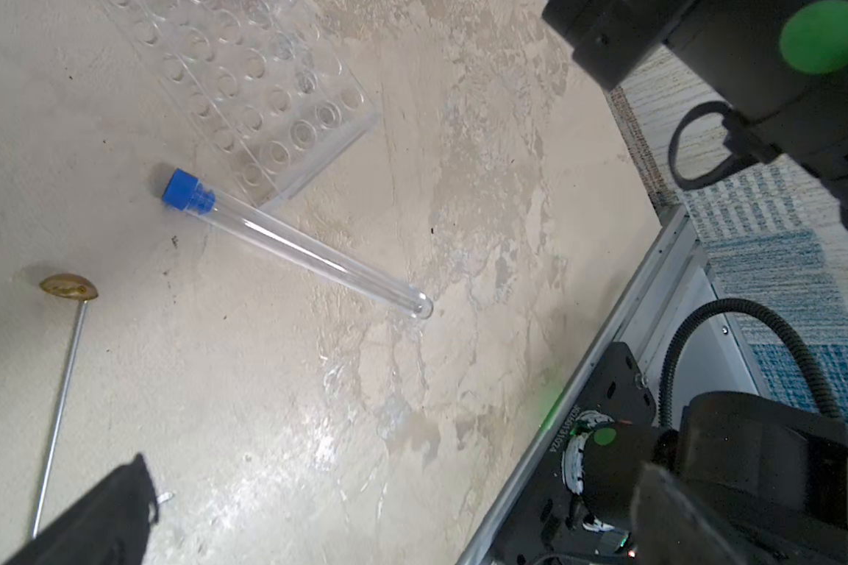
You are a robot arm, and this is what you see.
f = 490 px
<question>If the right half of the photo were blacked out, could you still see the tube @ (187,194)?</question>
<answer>Yes</answer>
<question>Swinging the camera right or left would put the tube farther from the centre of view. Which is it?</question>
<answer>Right</answer>
